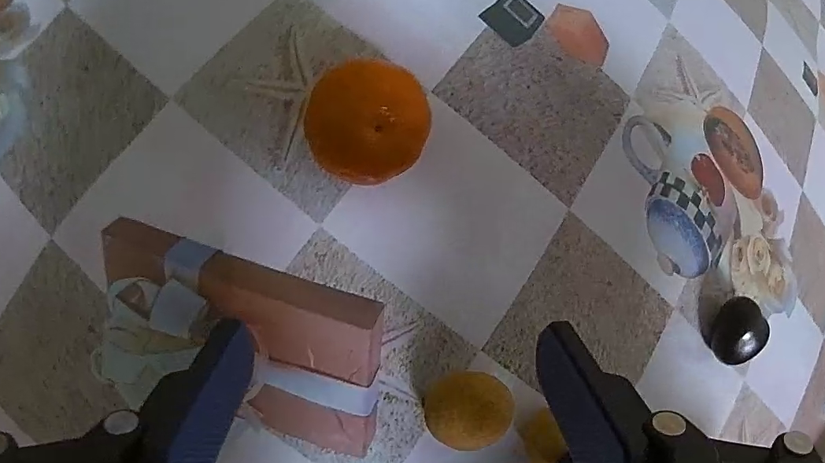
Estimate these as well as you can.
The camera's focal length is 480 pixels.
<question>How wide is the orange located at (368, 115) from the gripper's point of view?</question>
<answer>roughly 3.6 cm</answer>
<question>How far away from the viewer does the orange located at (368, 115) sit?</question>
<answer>roughly 13.0 cm</answer>
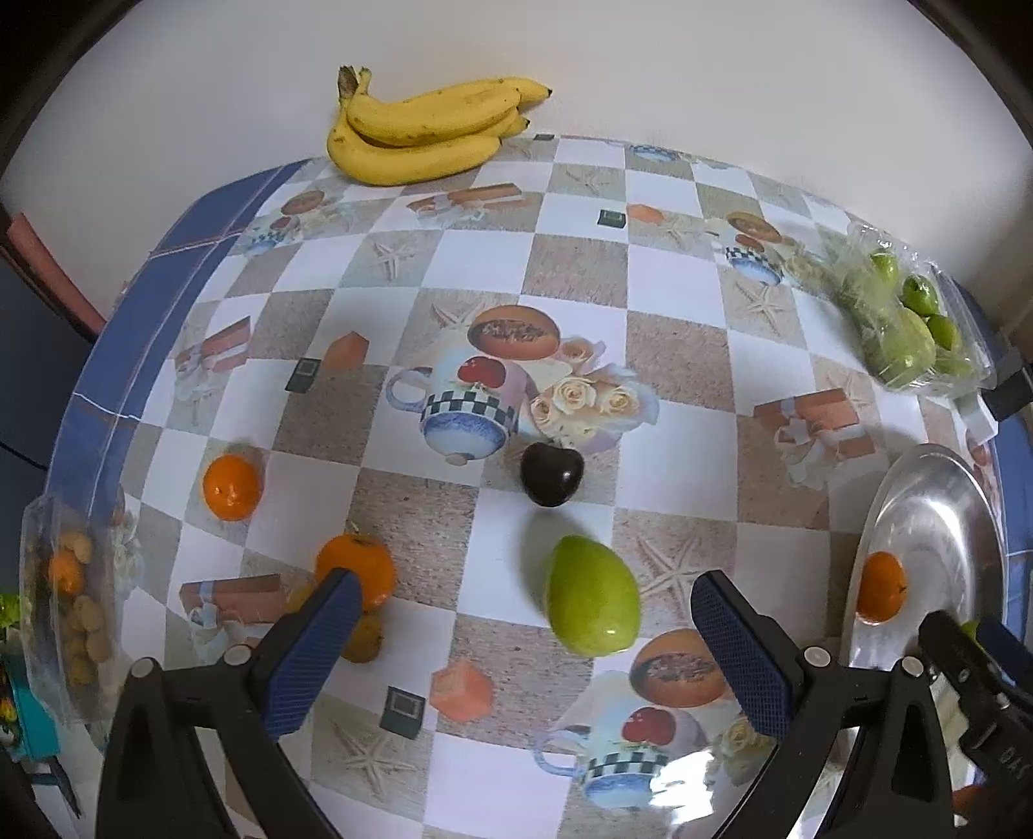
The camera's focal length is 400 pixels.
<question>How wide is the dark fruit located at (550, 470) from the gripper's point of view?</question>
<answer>roughly 2.7 cm</answer>
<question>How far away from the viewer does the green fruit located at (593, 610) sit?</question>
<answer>roughly 14.0 cm</answer>
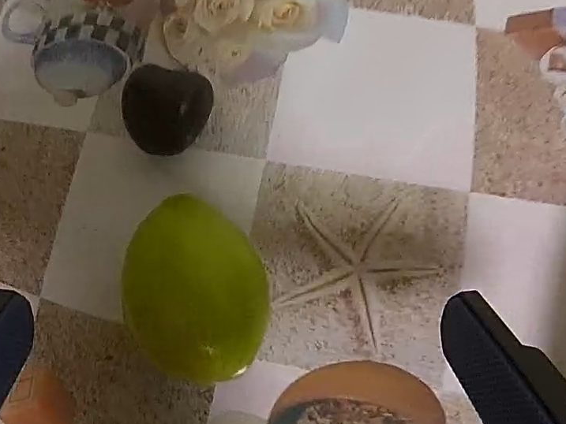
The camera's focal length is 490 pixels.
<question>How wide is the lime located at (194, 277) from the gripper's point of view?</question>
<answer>roughly 3.8 cm</answer>
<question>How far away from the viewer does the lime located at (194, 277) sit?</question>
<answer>roughly 11.3 cm</answer>
